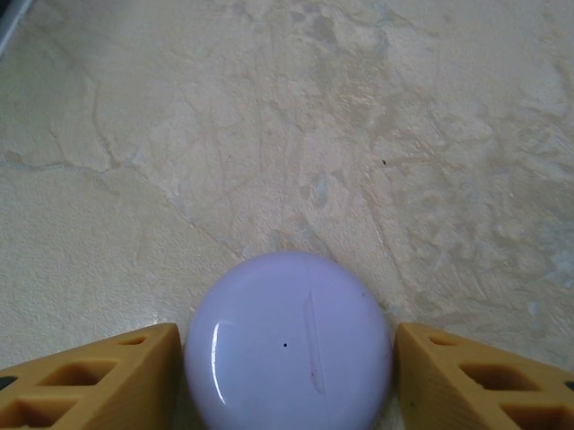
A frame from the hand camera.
From the camera, how far is the purple charging case at (289, 345)?
Options: 0.416 m | 0.079 m | 0.239 m | 0.137 m
0.079 m
How much distance separates the camera from the point at (336, 230)?
Options: 0.177 m | 0.113 m
0.113 m
How far is the point at (350, 21) from me, looking through this camera?
Options: 0.160 m | 0.097 m
0.160 m
Is the point at (315, 297) farther from the camera than the point at (157, 209), or is it the other way around?
Options: the point at (157, 209) | the point at (315, 297)
the point at (157, 209)
Of the point at (237, 195) and the point at (29, 87), which lies nearer to the camera?
Options: the point at (237, 195) | the point at (29, 87)
the point at (237, 195)
